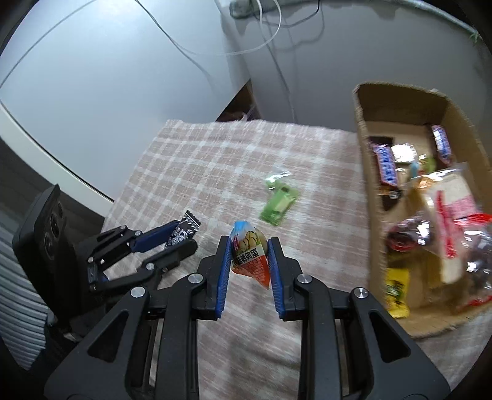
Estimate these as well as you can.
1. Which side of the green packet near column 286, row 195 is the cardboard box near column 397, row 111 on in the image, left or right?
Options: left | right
right
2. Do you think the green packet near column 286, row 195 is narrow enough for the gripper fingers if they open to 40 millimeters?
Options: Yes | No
Yes
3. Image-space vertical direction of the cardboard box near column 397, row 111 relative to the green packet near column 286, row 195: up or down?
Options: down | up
up
